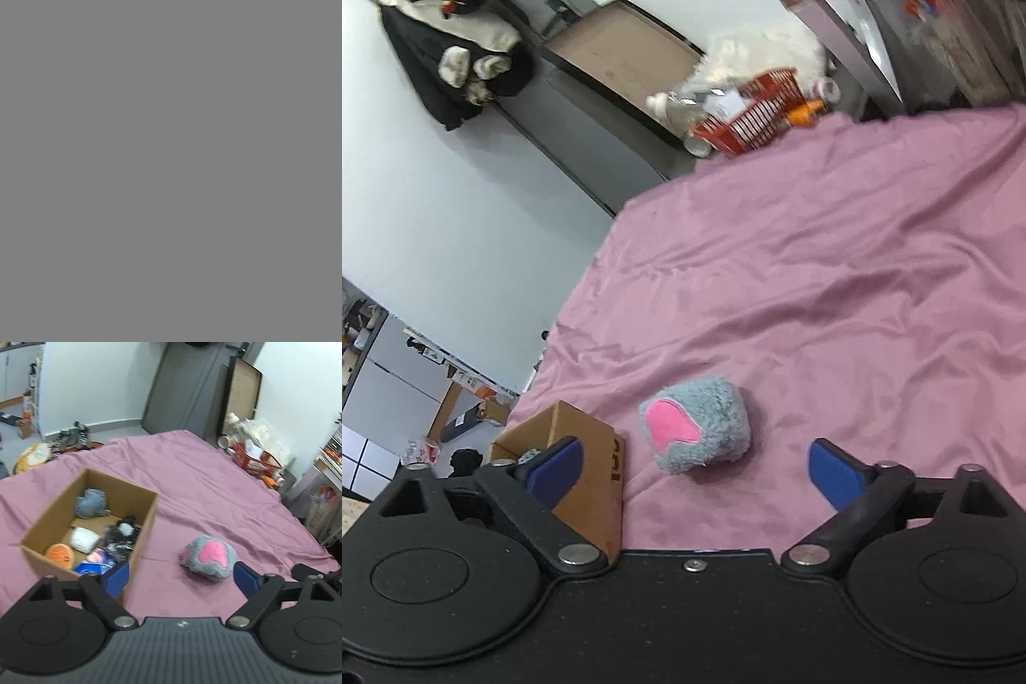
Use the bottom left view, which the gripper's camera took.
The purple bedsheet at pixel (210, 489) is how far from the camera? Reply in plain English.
From where the picture was taken, the purple bedsheet at pixel (210, 489) is about 552mm away.
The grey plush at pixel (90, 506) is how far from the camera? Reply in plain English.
From where the picture was taken, the grey plush at pixel (90, 506) is about 353mm away.
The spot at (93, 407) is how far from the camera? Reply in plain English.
From where the picture was taken, the spot at (93, 407) is about 1272mm away.
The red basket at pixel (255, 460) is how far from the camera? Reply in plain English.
From where the picture was taken, the red basket at pixel (255, 460) is about 668mm away.
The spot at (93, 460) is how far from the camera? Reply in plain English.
From where the picture was taken, the spot at (93, 460) is about 488mm away.
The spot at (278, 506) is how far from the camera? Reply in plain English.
From where the picture was taken, the spot at (278, 506) is about 595mm away.
